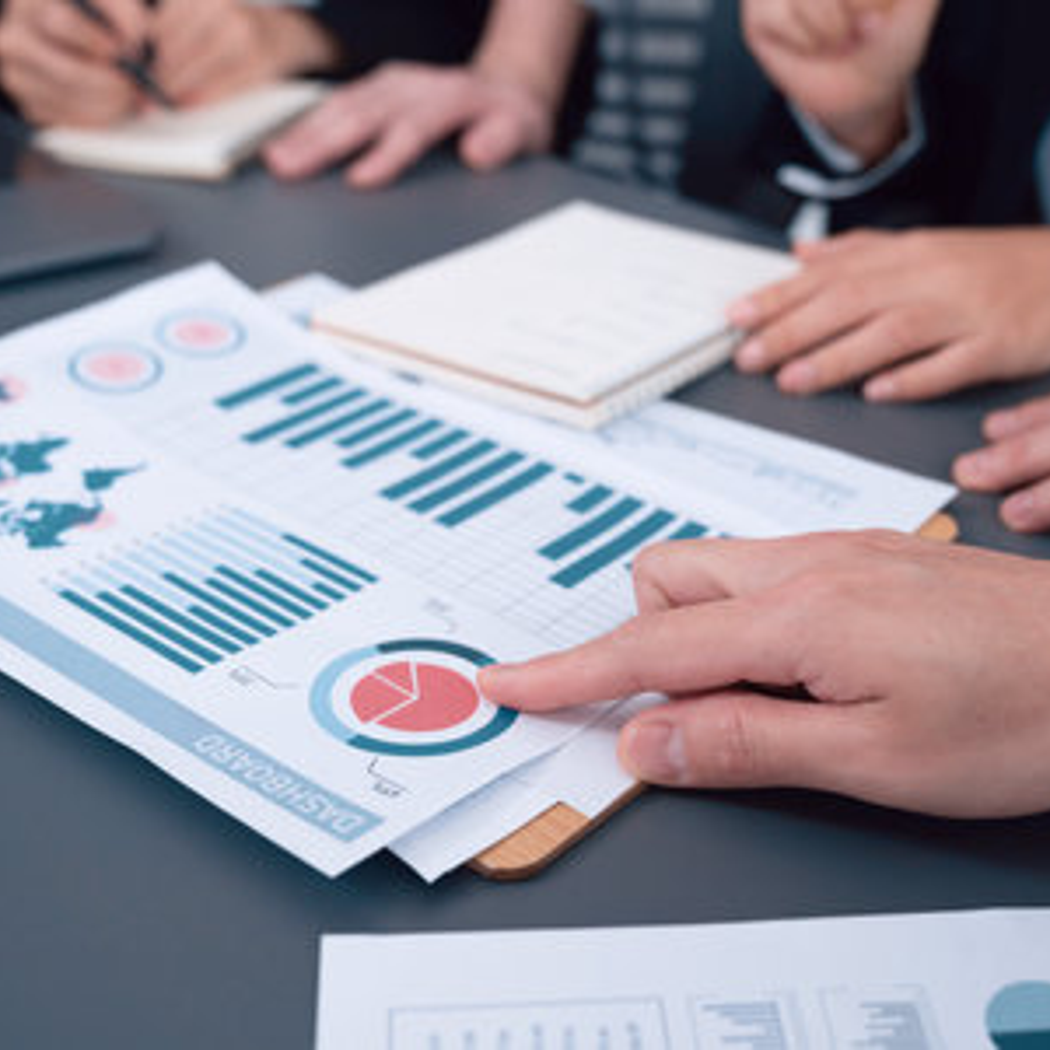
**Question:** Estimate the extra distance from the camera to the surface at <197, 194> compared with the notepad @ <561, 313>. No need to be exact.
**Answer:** Something like 5 inches.

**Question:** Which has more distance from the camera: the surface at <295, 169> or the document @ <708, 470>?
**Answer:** I think the surface at <295, 169>.

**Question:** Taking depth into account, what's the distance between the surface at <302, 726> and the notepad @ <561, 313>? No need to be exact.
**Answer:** Estimated: 9 inches.

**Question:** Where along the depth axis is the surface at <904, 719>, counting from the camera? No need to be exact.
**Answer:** I'd estimate 19 inches.

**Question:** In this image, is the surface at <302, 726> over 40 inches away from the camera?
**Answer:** no

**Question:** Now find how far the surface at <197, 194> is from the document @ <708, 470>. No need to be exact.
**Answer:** Close to 12 inches.

